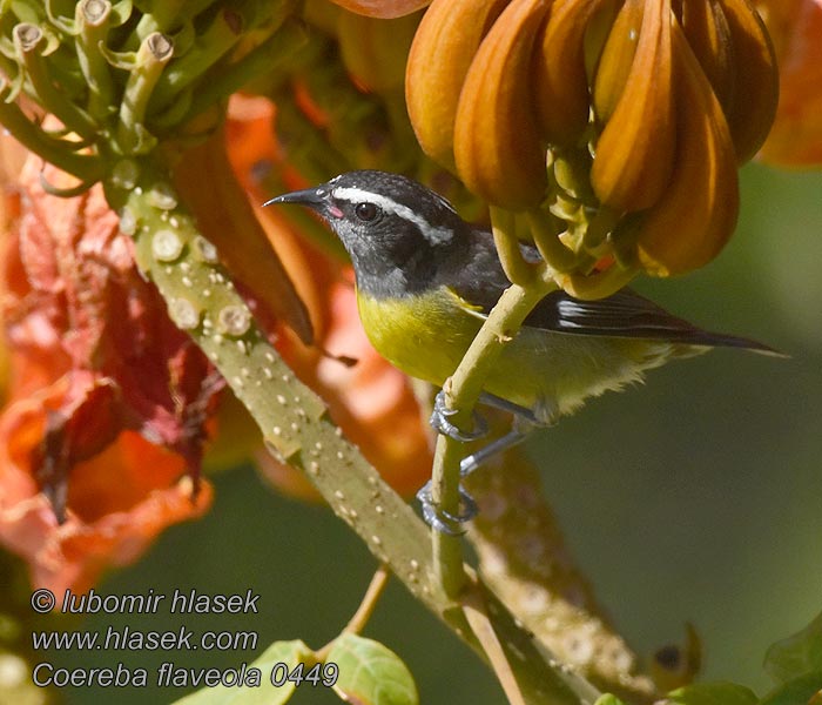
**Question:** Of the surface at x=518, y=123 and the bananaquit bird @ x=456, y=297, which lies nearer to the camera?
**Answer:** surface at x=518, y=123

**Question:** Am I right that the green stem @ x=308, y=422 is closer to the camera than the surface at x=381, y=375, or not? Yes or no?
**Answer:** Yes

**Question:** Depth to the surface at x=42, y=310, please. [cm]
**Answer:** 44.8

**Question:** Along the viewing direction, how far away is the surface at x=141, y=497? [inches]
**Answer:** 18.5

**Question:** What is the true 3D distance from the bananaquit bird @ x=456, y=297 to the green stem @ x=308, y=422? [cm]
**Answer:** 8.1

